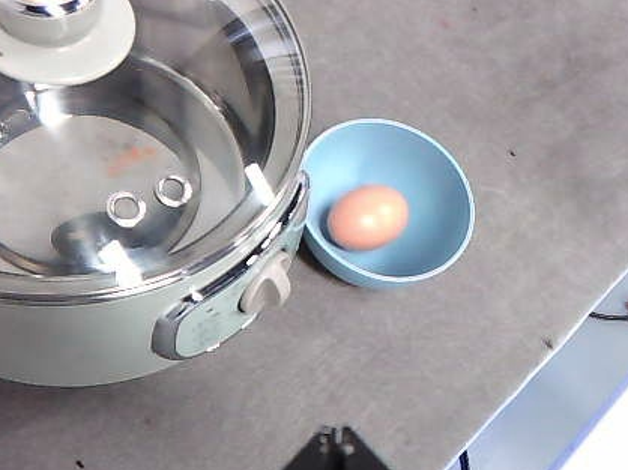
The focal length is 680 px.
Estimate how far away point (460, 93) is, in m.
0.56
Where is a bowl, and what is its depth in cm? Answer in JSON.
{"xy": [362, 152], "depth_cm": 47.0}
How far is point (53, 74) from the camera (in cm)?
29.9
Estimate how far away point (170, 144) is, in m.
0.44
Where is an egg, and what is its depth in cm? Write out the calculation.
Location: (370, 216)
Edges: (328, 217), (407, 217)
Apparent size = 407 - 328 = 79 px
True size ≈ 5.6 cm
Distance from the camera = focal length · true size / apparent size = 680 · 5.6 / 79 = 48.2 cm
